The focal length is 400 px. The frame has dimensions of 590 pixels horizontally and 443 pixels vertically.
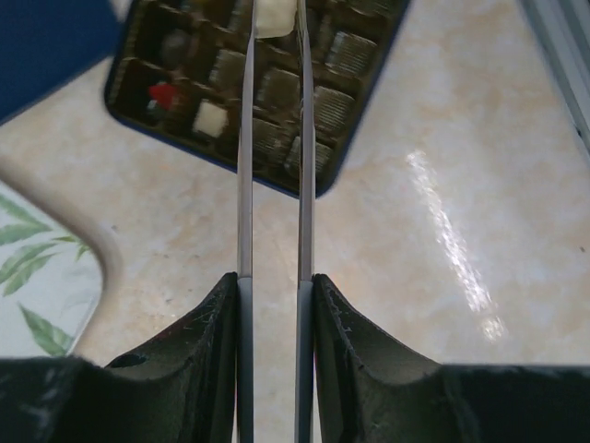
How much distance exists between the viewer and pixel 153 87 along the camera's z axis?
12.80 inches

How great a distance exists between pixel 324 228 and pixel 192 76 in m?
0.157

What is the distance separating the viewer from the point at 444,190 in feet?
1.037

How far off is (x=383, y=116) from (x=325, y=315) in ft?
0.808

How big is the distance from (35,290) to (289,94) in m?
0.303

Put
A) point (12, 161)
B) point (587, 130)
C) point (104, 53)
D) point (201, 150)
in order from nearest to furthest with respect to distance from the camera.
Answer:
point (201, 150), point (587, 130), point (104, 53), point (12, 161)

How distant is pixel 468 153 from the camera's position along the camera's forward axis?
310 mm

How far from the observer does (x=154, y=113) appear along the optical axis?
32.9 centimetres

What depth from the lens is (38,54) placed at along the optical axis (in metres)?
0.352

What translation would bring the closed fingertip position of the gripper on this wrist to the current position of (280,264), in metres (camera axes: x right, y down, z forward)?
(-0.006, 0.015, 0.195)

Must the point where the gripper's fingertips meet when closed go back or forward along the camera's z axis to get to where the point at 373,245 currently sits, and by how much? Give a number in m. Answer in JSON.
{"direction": "forward", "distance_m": 0.181}

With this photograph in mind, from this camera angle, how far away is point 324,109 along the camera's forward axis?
0.316 m

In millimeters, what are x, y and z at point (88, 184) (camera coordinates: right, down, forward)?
(-190, -34, 362)

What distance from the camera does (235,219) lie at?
34.5 cm

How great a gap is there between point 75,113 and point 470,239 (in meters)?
0.359

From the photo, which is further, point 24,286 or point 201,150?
point 24,286

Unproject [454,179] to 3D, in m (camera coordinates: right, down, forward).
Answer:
(0.125, -0.033, 0.314)

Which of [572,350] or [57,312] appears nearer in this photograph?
[572,350]

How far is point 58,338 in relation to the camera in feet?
1.247

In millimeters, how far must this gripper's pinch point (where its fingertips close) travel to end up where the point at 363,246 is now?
193

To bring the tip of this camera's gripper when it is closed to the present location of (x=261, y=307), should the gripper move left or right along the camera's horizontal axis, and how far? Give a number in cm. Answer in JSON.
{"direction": "left", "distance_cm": 2.4}

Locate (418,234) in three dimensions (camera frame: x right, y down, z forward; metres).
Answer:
(0.099, 0.011, 0.323)

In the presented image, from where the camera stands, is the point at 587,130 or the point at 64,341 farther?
the point at 64,341

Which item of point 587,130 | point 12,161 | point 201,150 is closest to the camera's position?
point 201,150

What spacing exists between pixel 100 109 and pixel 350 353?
0.355 metres

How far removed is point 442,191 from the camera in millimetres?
316

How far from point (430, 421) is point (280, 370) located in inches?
13.40
